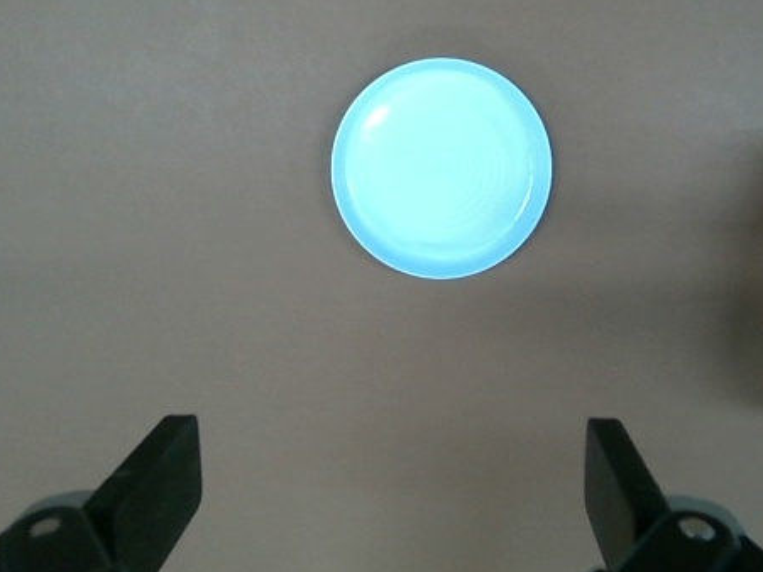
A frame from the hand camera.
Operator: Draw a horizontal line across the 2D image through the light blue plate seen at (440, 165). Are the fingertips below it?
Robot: yes
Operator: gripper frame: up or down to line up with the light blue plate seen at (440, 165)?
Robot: up
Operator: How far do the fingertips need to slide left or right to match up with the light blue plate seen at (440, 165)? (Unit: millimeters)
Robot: 16 mm right
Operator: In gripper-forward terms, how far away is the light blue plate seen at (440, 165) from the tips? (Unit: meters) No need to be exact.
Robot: 0.41 m
